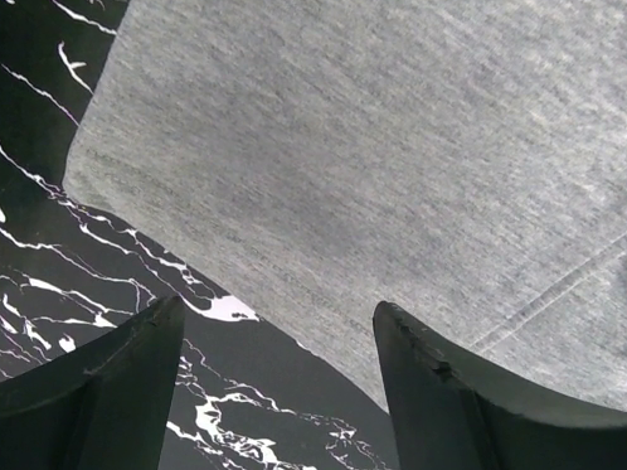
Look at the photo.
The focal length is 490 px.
Question: Identify whether the light heather grey t-shirt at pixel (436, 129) is left or right of the gripper in the image.
Answer: Right

Question: If we only count the gripper's forward direction, how far is the light heather grey t-shirt from the fingertips?
Answer: About 31 mm

